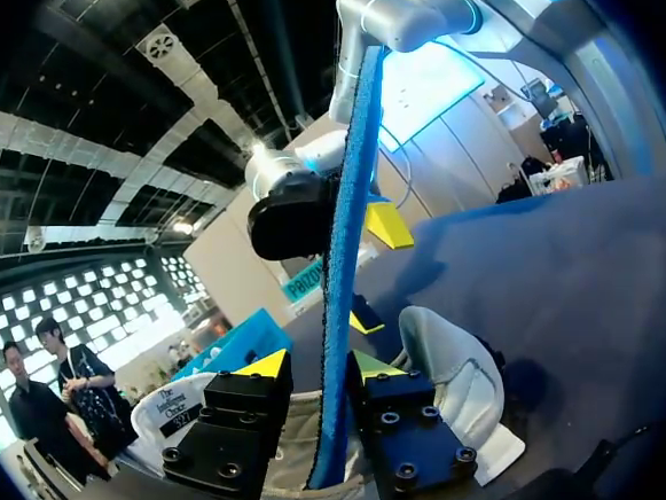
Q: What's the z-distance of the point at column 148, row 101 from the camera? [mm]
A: 3187 millimeters
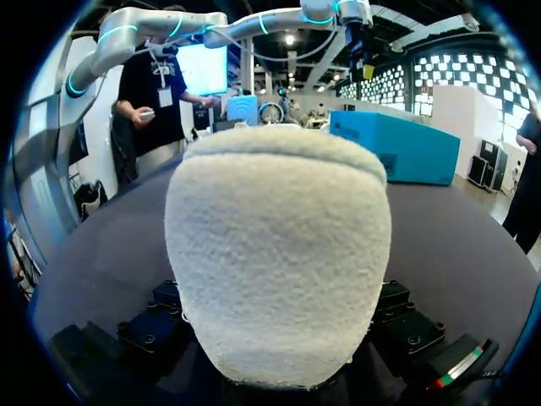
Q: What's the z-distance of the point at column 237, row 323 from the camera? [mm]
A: 44 millimeters
